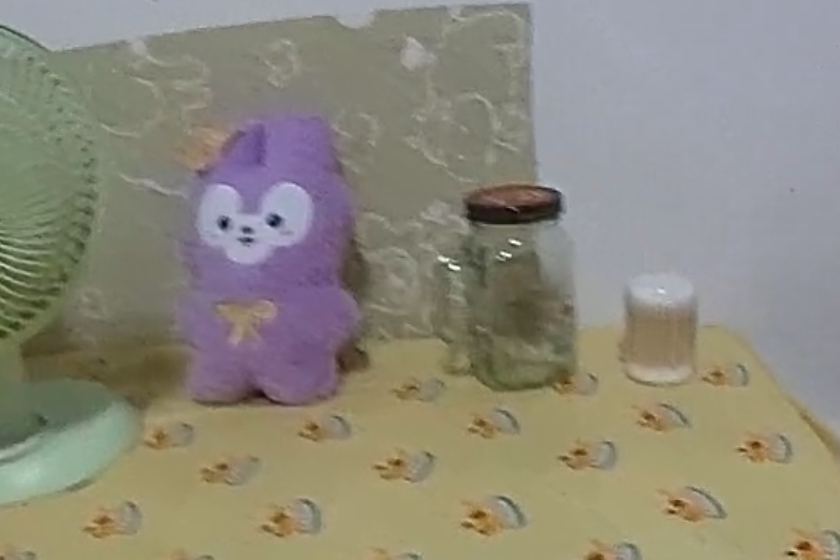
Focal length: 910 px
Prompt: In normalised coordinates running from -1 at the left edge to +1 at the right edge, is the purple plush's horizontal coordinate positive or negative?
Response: negative

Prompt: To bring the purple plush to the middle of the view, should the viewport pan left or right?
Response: left

